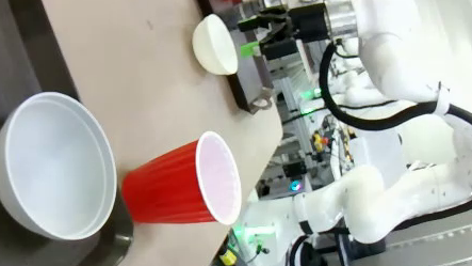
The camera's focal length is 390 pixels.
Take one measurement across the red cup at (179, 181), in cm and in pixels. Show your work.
True span ~ 7.6 cm
Edge pixels: (166, 154), (199, 221)
Span in the image = sqrt((199 - 166)**2 + (221 - 154)**2) = 75 px
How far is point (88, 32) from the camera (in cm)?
41.7
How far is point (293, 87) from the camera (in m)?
2.421
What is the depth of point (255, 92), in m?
0.923
